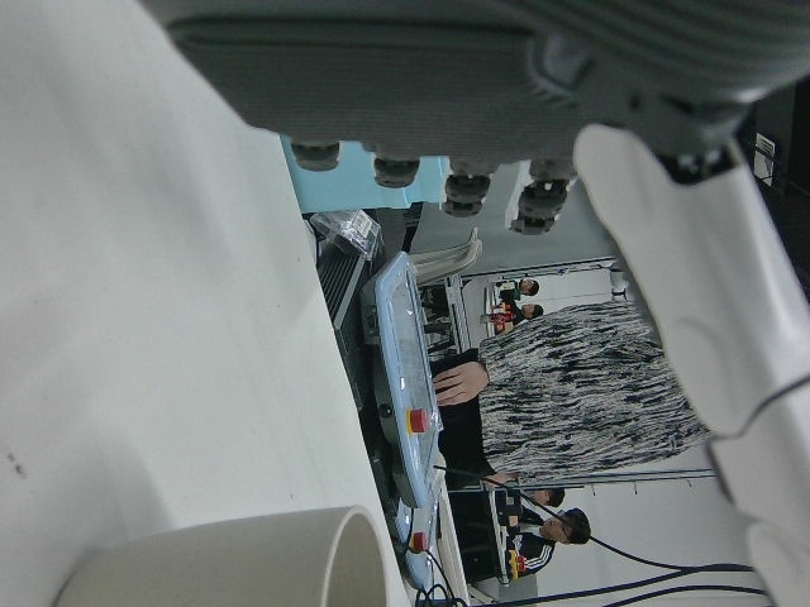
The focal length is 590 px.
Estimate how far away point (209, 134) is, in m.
0.348
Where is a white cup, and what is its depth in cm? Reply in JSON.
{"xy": [310, 557], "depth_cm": 18.3}
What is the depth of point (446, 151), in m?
0.096
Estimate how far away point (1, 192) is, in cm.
20.3
